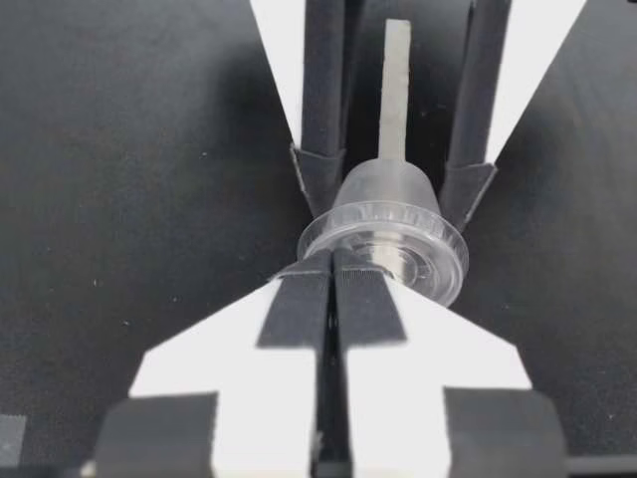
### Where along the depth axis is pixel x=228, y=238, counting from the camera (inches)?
7.8

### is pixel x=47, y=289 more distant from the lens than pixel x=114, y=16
No.

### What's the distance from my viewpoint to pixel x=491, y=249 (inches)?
7.8

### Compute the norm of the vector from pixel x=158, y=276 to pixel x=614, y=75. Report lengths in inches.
6.7

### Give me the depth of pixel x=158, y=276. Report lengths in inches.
7.6

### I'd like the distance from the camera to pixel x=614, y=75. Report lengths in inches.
8.8

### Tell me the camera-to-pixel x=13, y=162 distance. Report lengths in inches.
8.2

